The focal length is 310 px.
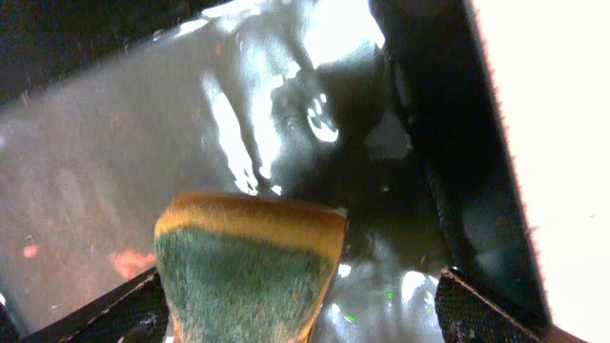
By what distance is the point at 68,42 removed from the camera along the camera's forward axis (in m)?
0.089

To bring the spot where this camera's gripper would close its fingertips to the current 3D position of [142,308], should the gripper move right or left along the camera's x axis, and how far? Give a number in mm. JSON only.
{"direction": "left", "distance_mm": 41}

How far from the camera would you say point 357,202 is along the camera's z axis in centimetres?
10.6

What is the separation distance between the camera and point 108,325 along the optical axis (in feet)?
0.217

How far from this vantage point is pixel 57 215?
0.115 m

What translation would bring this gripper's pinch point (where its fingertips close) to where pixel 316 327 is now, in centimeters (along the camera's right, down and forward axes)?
(0.6, 2.5, 2.3)

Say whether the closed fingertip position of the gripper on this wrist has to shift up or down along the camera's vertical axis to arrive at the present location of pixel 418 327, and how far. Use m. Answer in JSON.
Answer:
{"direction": "down", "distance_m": 0.024}

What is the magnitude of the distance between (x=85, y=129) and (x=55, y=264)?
0.057 m

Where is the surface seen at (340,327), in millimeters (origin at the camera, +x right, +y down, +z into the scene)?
(15, 60, 117)

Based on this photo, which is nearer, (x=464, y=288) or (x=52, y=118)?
(x=464, y=288)

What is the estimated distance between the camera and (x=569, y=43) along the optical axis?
0.091 metres

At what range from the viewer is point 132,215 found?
0.371 feet

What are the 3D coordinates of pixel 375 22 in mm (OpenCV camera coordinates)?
(22, -44, 92)

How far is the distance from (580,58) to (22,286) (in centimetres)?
21.5

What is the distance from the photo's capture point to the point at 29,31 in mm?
80

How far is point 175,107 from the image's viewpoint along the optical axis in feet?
0.338

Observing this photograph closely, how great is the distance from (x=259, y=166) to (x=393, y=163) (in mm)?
44

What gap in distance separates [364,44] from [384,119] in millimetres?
24

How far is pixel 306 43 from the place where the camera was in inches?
3.74

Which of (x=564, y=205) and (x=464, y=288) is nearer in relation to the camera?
(x=464, y=288)

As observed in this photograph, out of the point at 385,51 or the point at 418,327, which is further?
the point at 418,327

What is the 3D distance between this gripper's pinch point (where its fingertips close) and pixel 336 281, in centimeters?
2.3

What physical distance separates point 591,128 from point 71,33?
158 mm

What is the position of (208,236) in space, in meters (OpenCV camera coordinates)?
(-0.026, 0.019, 0.087)
